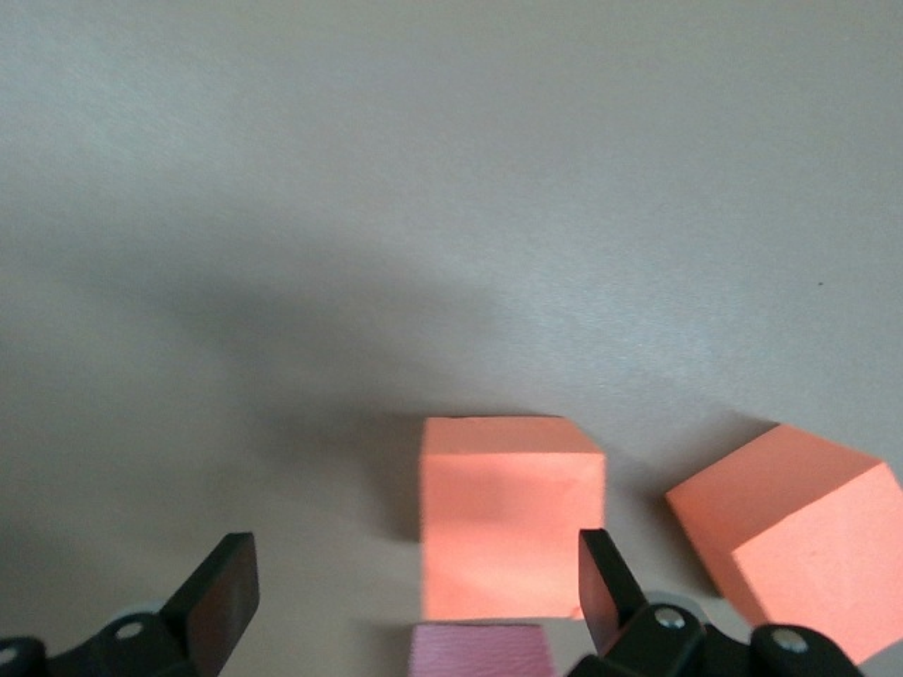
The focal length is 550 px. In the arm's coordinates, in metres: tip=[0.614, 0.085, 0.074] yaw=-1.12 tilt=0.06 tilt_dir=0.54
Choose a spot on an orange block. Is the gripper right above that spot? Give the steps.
Orange block: at (507, 509)
Where the gripper would land: (422, 513)
Gap right in the image ≈ 0.029 m
Gap up in the image ≈ 0.000 m
Image right, in the arm's axes = (cos(yaw), sin(yaw)) = (cos(-1.12), sin(-1.12)) = (0.436, -0.900)
Image up, in the arm's axes = (-sin(yaw), cos(yaw)) = (0.900, 0.436)
Move = gap right · image right + gap up · image up = 0.029 · (0.436, -0.900) + 0.000 · (0.900, 0.436) = (0.013, -0.026) m
Target = tip + move = (0.614, 0.085) + (0.013, -0.026) = (0.627, 0.059) m
Distance to move = √(0.013² + (-0.026)²) = 0.029 m
Lined up (within 0.02 m)? 0.029 ≥ 0.02, so no
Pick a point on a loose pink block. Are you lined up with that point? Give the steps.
Loose pink block: at (480, 649)
Where the gripper would land: (422, 513)
Gap right in the image ≈ 0.021 m
Gap up in the image ≈ -0.077 m
Image right, in the arm's axes = (cos(yaw), sin(yaw)) = (cos(-1.12), sin(-1.12)) = (0.436, -0.900)
Image up, in the arm's axes = (-sin(yaw), cos(yaw)) = (0.900, 0.436)
Move = gap right · image right + gap up · image up = 0.021 · (0.436, -0.900) + (-0.077) · (0.900, 0.436) = (-0.060, -0.052) m
Target = tip + move = (0.614, 0.085) + (-0.060, -0.052) = (0.554, 0.033) m
Distance to move = √((-0.060)² + (-0.052)²) = 0.079 m
Lined up (within 0.02 m)? 0.079 ≥ 0.02, so no
